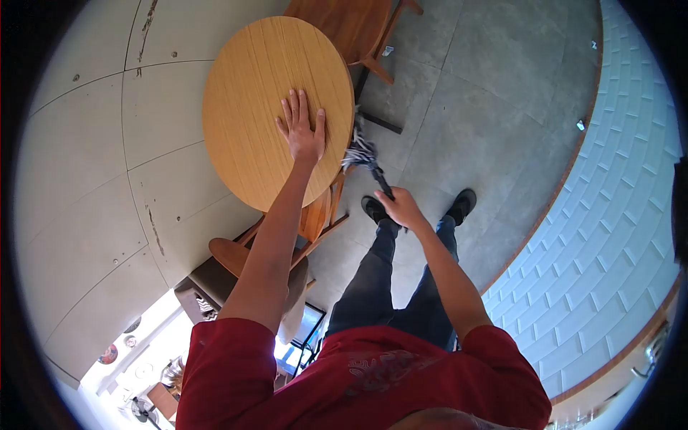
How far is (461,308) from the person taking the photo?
0.39 m

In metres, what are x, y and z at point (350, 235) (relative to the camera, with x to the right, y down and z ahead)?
(-0.010, 0.153, 1.512)

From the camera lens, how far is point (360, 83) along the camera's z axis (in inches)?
39.70

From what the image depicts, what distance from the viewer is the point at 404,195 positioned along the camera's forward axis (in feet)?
1.65

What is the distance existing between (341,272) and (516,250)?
1.30 meters

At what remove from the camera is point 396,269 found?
5.090ft

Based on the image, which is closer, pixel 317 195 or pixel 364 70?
pixel 317 195

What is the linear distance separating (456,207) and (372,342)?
84.0 centimetres

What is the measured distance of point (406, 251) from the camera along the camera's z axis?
1.45 meters

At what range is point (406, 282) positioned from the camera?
1.51 meters

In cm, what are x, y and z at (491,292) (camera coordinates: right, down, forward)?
(85.5, 48.4, 109.9)

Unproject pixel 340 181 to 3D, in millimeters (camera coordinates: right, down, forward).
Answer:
(-58, -154, 1061)

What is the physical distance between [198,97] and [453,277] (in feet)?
3.23

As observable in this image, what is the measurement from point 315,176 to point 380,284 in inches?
17.07

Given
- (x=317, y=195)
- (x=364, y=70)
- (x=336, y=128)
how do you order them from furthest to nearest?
(x=364, y=70) → (x=317, y=195) → (x=336, y=128)

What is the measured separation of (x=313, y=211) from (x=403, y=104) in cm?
70.2

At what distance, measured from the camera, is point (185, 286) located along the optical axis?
1.91 meters

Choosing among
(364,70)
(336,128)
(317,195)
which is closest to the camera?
(336,128)

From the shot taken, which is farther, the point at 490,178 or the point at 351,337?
the point at 490,178

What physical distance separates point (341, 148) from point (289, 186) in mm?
149

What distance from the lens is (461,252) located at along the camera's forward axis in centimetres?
124.0

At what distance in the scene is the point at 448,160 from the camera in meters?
1.04
